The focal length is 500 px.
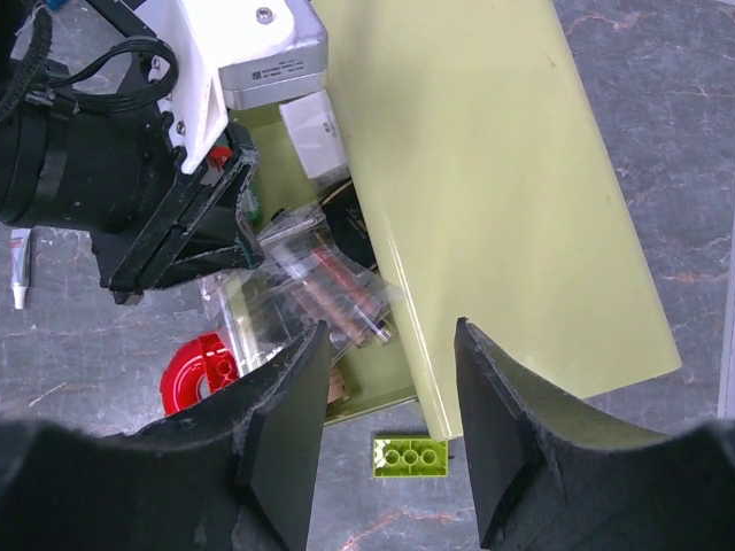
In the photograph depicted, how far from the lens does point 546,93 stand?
285 millimetres

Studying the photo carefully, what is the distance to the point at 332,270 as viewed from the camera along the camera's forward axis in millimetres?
363

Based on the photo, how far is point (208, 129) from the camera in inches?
7.30

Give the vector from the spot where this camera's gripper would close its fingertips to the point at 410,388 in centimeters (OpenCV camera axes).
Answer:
(2.4, 6.6, 21.4)

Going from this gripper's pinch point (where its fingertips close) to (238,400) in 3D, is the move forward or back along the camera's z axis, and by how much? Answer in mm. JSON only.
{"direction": "back", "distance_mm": 62}

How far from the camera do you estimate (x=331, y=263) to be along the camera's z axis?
36.3 cm

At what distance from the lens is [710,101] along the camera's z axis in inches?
20.09

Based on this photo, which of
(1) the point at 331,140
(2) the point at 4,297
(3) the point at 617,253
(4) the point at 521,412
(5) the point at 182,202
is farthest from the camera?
(2) the point at 4,297

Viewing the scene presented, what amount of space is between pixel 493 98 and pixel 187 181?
182 millimetres

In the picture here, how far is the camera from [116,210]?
209mm

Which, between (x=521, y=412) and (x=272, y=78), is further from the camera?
(x=272, y=78)

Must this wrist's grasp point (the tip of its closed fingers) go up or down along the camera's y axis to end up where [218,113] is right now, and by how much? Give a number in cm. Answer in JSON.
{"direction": "up", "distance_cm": 7.5}

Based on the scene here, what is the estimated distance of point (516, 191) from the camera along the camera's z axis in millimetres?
281

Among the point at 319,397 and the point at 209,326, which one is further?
the point at 209,326

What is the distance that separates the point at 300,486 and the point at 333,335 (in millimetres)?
263

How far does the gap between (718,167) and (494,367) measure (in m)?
0.543

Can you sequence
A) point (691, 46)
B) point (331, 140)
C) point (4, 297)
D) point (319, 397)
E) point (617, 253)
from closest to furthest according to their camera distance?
point (319, 397)
point (617, 253)
point (331, 140)
point (4, 297)
point (691, 46)

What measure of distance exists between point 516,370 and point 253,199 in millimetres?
308

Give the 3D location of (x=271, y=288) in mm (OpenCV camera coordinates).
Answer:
(-66, 9, 349)

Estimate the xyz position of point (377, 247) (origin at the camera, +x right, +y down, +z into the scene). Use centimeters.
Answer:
(0.6, -1.7, 29.5)

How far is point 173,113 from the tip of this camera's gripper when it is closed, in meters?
0.129

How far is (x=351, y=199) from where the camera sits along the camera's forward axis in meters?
0.371

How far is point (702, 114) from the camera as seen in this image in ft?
1.665

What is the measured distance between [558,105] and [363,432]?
1.017 feet

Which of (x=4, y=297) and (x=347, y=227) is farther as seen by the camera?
(x=4, y=297)

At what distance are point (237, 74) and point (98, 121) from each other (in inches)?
2.52

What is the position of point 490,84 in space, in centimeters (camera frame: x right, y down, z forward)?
(7.3, -11.3, 28.9)
